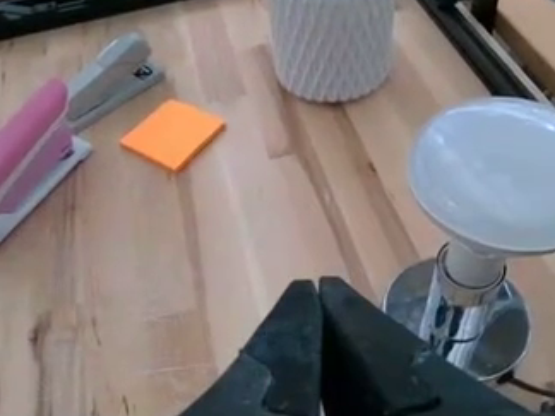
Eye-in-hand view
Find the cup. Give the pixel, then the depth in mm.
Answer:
(331, 17), 480mm
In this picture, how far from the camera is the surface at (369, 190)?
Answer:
478mm from the camera.
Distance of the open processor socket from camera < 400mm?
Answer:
I don't see an open processor socket.
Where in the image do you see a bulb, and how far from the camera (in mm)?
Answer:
(507, 172), 260mm
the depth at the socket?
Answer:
Roughly 330mm from the viewpoint.
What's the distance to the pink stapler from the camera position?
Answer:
The camera is 457mm from the pink stapler.
